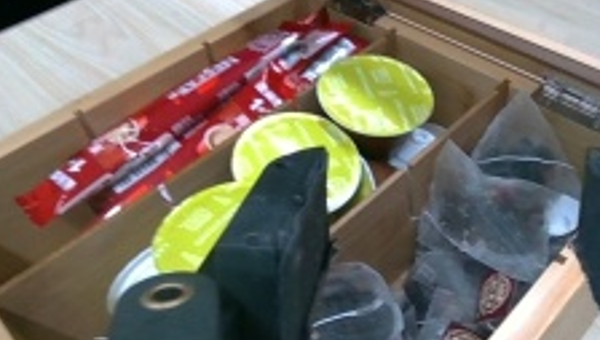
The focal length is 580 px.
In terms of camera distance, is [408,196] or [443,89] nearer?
[408,196]

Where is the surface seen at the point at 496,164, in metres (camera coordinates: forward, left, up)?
(0.229, -0.081, 0.002)

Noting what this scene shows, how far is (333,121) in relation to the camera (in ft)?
0.87

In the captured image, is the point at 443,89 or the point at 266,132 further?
the point at 443,89

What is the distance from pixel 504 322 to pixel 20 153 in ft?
0.71

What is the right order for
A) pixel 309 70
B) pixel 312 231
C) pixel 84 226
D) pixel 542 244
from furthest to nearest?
pixel 309 70 > pixel 84 226 > pixel 542 244 > pixel 312 231

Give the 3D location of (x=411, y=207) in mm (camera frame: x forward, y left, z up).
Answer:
(242, -47, -16)

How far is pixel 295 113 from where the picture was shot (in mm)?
261

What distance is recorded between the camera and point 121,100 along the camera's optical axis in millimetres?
292

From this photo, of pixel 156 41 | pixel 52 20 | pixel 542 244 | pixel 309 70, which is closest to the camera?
pixel 542 244

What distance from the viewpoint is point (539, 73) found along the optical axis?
24.7 cm

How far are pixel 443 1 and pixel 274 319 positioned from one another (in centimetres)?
22.8

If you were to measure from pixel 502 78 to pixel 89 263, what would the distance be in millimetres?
186

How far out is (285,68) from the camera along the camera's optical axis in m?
0.28

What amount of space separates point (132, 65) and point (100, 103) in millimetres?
163

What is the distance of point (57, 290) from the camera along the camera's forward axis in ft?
0.77

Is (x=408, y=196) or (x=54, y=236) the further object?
(x=54, y=236)

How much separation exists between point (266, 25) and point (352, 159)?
11.5cm

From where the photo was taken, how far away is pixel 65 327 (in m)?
0.24

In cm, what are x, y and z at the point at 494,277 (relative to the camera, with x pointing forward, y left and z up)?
(20.2, -7.0, -3.9)

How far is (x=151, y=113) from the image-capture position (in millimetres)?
268

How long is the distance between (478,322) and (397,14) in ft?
0.55

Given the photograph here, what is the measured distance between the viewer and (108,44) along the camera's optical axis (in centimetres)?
46.8
